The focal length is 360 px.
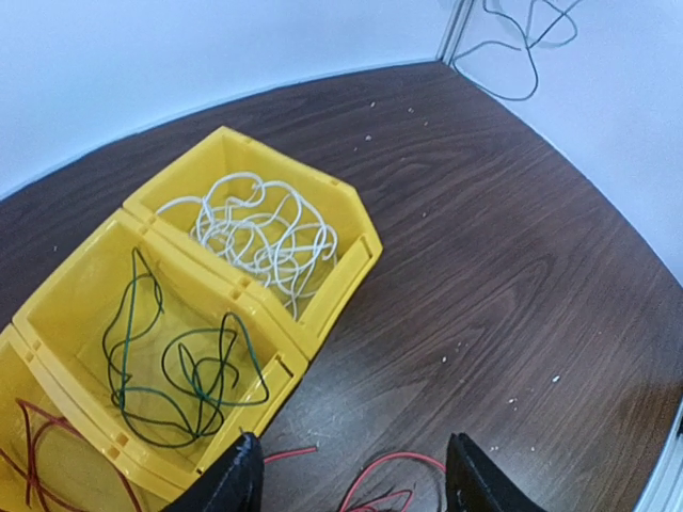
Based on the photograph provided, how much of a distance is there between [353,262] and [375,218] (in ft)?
0.320

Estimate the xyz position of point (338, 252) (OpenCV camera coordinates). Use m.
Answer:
(-0.010, -0.013, 0.320)

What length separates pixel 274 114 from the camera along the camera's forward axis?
0.442 m

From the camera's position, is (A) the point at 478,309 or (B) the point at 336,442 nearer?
(B) the point at 336,442

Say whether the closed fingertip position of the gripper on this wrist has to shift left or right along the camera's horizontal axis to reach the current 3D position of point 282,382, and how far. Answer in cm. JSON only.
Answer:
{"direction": "left", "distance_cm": 4.7}

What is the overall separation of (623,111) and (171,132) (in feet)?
2.261

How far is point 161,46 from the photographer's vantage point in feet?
1.138

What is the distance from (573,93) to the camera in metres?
0.502

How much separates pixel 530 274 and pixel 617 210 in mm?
291

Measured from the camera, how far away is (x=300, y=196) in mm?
296

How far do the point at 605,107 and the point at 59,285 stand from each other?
749 mm

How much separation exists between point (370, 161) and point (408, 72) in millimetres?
288

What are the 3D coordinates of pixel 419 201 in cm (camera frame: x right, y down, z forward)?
(7.9, -7.4, 39.7)

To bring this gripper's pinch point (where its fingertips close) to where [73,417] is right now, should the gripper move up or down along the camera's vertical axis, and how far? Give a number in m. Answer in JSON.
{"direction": "down", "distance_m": 0.034}

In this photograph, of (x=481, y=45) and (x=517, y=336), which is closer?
(x=517, y=336)

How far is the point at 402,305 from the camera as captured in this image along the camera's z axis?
1.052 feet

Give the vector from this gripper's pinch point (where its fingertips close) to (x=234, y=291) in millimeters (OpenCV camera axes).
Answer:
(-73, -37, 123)

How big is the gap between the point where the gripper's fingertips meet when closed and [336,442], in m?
0.174

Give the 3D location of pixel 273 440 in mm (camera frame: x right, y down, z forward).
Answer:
(-56, 128, 241)

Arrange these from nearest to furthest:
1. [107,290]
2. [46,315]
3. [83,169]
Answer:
[46,315] → [107,290] → [83,169]

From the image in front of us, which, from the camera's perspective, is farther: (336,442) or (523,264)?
(523,264)

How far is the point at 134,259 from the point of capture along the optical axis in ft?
0.838

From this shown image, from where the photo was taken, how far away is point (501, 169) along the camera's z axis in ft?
1.524

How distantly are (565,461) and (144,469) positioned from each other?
1.100 ft

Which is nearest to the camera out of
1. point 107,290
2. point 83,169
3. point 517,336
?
point 107,290

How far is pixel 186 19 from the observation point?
13.37 inches

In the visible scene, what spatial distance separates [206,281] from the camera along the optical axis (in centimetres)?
21.6
